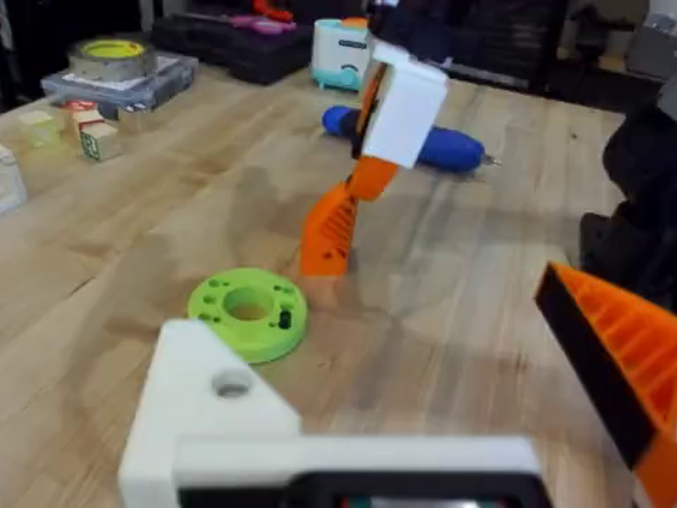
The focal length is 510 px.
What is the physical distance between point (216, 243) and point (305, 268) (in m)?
0.089

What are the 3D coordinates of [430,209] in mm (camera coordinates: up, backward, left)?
(47, -558, -98)

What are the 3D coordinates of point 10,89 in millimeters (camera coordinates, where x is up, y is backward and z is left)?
(684, -2047, 1363)

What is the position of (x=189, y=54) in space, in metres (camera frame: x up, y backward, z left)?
(0.326, -0.826, 0.243)

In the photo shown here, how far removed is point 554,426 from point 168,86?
0.626 m

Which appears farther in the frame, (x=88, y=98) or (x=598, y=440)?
(x=88, y=98)

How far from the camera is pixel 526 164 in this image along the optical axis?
677 mm

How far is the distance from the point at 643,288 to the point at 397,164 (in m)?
0.242

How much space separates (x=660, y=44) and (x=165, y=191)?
1521 mm

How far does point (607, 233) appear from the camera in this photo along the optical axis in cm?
45.8

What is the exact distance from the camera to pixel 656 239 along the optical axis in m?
0.414

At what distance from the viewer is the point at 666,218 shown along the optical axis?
1.306 feet

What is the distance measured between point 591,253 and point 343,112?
33.8 centimetres

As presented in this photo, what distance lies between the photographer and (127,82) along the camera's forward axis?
659 millimetres

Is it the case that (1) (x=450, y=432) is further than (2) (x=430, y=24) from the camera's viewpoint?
Yes

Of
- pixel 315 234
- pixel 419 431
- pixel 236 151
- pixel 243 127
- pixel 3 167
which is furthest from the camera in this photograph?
pixel 243 127

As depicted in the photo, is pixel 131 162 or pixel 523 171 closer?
pixel 131 162

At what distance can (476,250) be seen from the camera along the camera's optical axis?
0.507 meters

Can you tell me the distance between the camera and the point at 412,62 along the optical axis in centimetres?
31.0

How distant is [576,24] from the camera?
5.129 feet

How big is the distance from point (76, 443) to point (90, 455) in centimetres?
1.3

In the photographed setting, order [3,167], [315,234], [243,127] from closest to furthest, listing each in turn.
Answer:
1. [315,234]
2. [3,167]
3. [243,127]

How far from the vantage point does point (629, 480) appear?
32.5cm
